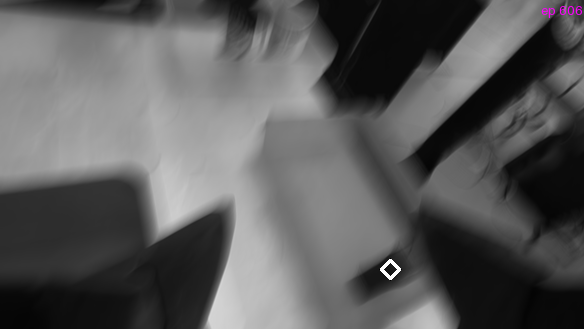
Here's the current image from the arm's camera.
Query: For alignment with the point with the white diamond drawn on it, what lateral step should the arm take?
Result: Right by 8.5 cm
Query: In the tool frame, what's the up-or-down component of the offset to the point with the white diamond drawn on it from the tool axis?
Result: Down by 14.3 cm
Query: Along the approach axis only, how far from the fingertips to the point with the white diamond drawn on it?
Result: 14.3 cm
